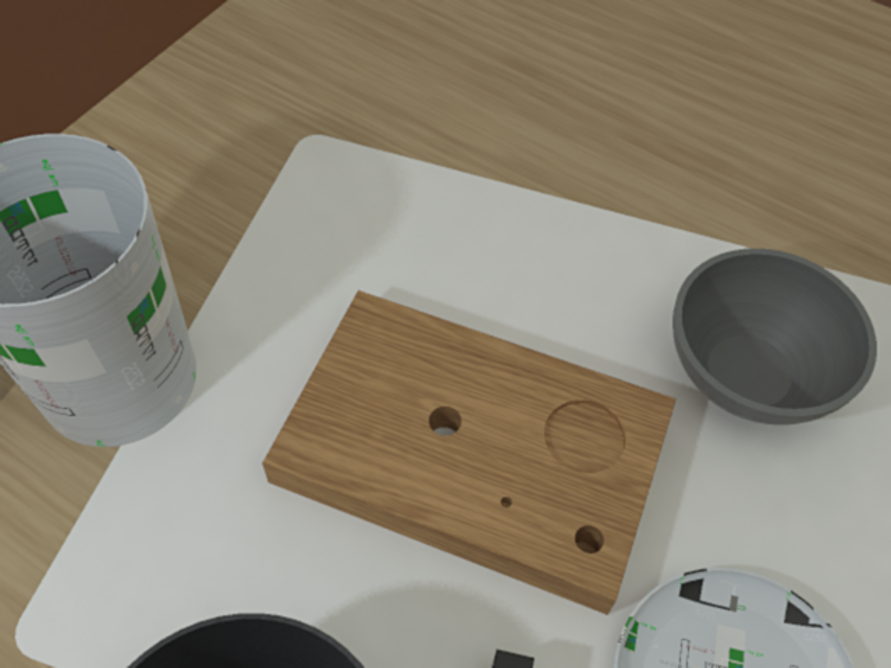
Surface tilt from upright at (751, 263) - 11°
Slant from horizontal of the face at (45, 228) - 88°
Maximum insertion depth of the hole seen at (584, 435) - 0.5 centimetres
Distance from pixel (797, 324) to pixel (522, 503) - 23.3 centimetres
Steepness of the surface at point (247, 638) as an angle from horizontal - 86°
